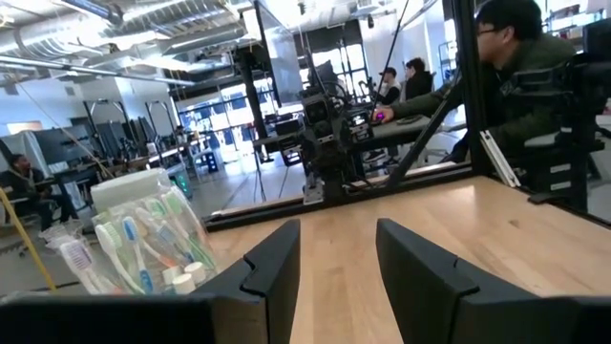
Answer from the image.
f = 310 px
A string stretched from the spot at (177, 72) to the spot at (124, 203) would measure five hundred thirty-two centimetres.
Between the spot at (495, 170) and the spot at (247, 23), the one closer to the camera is the spot at (495, 170).
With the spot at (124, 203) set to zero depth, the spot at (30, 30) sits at three hundred forty-one centimetres.
